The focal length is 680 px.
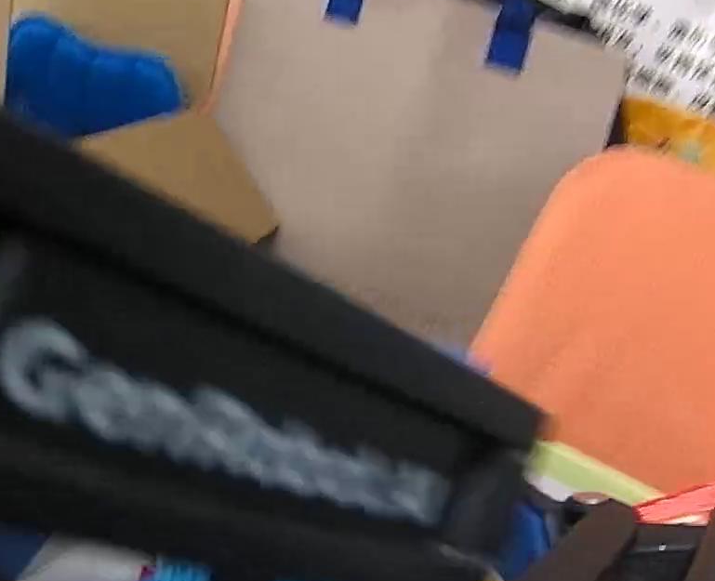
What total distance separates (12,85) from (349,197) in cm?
46.7

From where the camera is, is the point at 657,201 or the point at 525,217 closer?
the point at 657,201

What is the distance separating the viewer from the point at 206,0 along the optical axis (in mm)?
727

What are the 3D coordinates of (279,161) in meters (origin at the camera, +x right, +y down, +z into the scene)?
(-0.086, -0.144, 0.764)

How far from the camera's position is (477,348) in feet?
1.95

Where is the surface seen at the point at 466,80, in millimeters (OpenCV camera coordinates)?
(113, -211, 675)

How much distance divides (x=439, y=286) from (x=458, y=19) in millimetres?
279

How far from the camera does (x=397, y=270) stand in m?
0.75

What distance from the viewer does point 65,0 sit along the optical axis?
0.78 m

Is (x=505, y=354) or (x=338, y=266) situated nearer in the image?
(x=505, y=354)

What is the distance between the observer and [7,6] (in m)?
0.45

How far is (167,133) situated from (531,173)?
37.5cm

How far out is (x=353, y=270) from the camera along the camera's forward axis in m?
0.77

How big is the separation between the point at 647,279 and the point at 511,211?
185 mm

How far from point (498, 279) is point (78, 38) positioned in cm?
58.1

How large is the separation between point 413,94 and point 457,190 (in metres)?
0.11

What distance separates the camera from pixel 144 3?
747mm

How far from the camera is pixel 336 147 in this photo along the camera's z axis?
2.422 ft

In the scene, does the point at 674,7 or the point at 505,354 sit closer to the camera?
the point at 505,354

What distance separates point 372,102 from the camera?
28.02 inches

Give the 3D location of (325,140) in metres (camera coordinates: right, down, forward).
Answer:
(-0.032, -0.161, 0.739)
